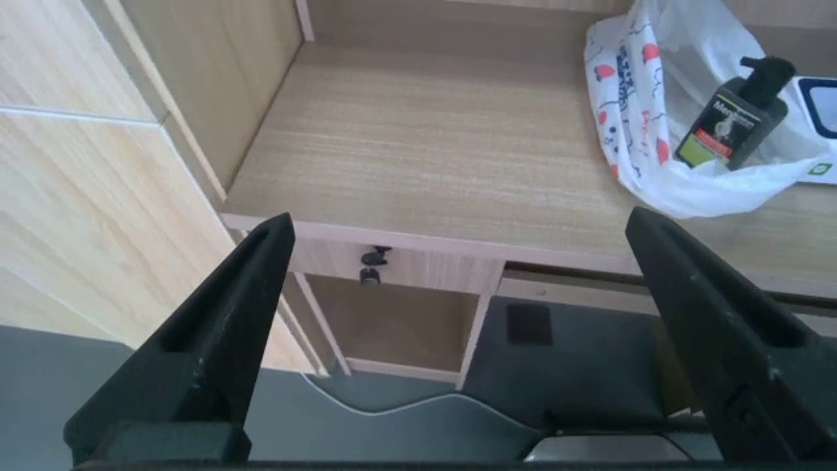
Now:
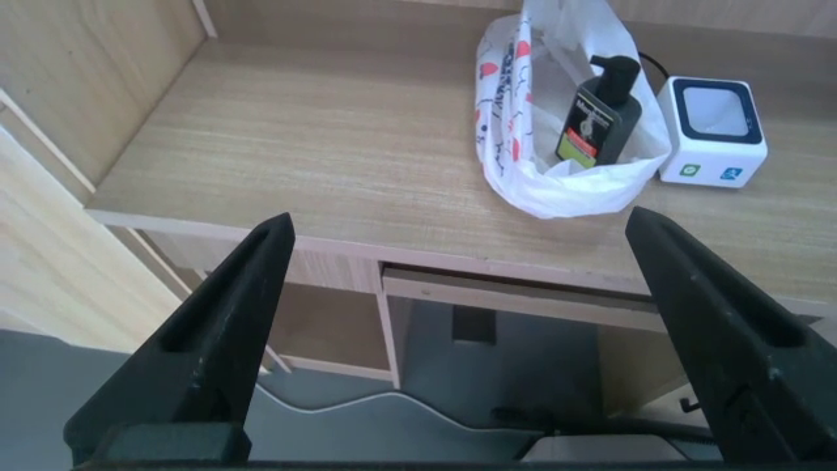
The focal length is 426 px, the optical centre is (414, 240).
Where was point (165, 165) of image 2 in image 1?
[291, 169]
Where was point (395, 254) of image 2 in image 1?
[535, 255]
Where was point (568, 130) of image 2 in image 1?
[697, 131]
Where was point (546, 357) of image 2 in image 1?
[603, 356]
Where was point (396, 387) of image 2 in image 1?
[458, 389]
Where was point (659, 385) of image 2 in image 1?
hidden
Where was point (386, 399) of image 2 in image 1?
[447, 401]
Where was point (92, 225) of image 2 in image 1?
[214, 230]
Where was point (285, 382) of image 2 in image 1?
[347, 385]
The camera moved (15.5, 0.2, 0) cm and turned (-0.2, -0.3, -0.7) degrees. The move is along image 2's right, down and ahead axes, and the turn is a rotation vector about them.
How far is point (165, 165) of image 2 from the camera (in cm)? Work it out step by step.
Same point in image 1: (291, 169)
Lens distortion: small
Without the rotation = (291, 169) rotated by (0.2, 0.3, 0.7) degrees = (294, 166)
Parallax in x = 294 − 165 = 129 px
Pixels from centre = 294 − 414 = -120 px
Depth = (focal length × move right − pixels from centre × move ahead) ÷ parallax = (426 × 15.5 − (-120) × 0) ÷ 129 = (6603 − 0) ÷ 129 = 6603 ÷ 129 = 51.2 cm
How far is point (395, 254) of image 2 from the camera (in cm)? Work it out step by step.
Same point in image 1: (535, 255)
Lens distortion: small
Without the rotation = (535, 255) rotated by (0.2, 0.3, 0.7) degrees = (537, 255)
Parallax in x = 537 − 395 = 142 px
Pixels from centre = 537 − 414 = 123 px
Depth = (focal length × move right − pixels from centre × move ahead) ÷ parallax = (426 × 15.5 − 123 × 0) ÷ 142 = (6603 − 0) ÷ 142 = 6603 ÷ 142 = 46.5 cm
